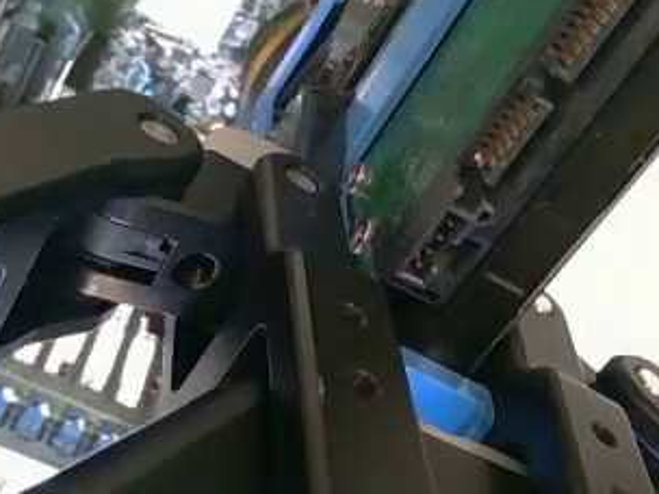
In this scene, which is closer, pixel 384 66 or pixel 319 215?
pixel 319 215

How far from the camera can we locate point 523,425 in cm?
10.5

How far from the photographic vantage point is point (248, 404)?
86mm

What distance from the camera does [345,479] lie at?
2.90 inches

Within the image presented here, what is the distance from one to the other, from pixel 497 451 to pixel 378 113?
0.06 metres

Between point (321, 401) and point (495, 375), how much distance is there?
0.04 meters

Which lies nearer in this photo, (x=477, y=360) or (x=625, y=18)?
(x=625, y=18)

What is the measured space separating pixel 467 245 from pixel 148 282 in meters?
0.04

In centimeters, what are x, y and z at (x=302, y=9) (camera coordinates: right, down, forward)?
(-1.3, -11.6, 41.6)

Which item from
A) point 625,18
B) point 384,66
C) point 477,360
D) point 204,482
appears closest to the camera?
point 204,482

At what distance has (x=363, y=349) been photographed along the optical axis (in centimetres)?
8.9

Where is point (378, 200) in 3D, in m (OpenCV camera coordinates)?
(0.007, -0.007, 0.124)

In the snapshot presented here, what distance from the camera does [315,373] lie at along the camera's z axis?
0.08m

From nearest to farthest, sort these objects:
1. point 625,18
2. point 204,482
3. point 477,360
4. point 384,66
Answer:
point 204,482, point 625,18, point 477,360, point 384,66

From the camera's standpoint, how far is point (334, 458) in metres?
0.07

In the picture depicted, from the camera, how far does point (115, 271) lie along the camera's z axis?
0.349 ft

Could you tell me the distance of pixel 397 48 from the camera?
0.14 metres

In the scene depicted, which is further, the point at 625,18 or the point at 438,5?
the point at 438,5

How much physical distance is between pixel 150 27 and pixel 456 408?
41.2cm

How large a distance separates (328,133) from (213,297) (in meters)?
0.04

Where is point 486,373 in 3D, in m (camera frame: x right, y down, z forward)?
(0.022, 0.017, 0.119)

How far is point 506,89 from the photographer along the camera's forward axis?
105mm

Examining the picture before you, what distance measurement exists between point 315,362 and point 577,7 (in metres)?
0.05
